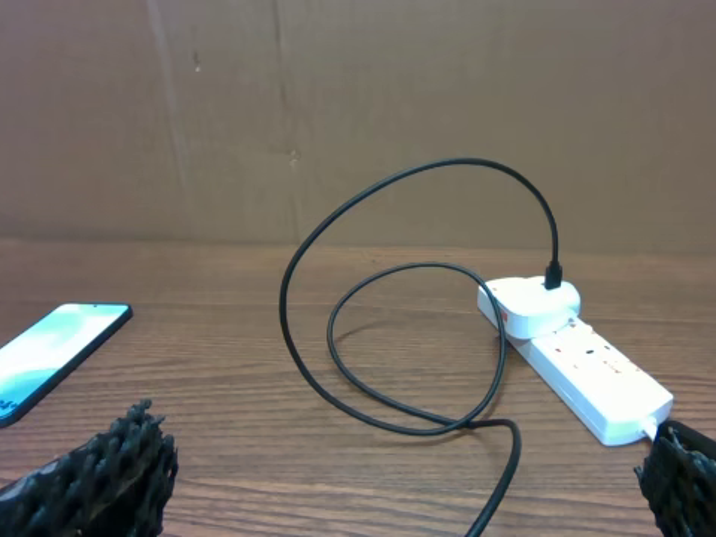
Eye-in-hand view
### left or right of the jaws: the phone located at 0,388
left

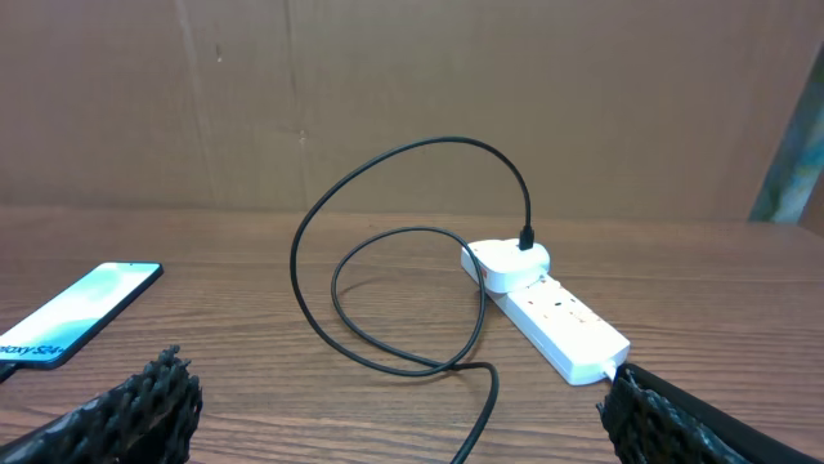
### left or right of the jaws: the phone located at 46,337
left

